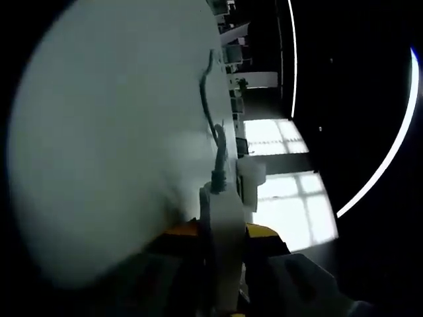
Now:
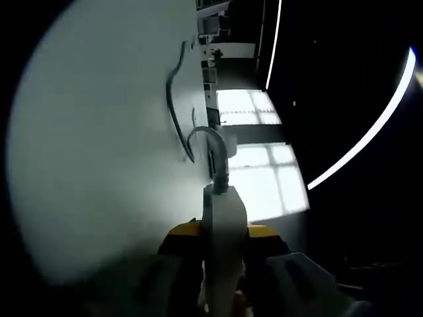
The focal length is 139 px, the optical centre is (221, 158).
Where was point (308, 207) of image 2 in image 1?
[337, 236]
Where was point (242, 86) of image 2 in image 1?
[268, 116]
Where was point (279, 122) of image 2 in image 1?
[307, 150]
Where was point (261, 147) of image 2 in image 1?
[289, 177]
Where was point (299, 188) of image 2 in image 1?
[328, 217]
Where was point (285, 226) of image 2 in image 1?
[312, 257]
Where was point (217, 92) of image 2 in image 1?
[245, 122]
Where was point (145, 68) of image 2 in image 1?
[176, 75]
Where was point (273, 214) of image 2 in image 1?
[301, 245]
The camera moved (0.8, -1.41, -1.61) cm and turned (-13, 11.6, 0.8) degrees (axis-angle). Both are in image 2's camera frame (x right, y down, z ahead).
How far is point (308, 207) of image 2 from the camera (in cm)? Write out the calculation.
Same point in image 1: (337, 236)
Lens distortion: too large to triangulate
Depth by eye ~ 250.1 cm
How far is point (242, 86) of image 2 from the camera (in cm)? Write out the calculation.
Same point in image 1: (268, 116)
Lens distortion: too large to triangulate
Depth by eye ~ 444.4 cm
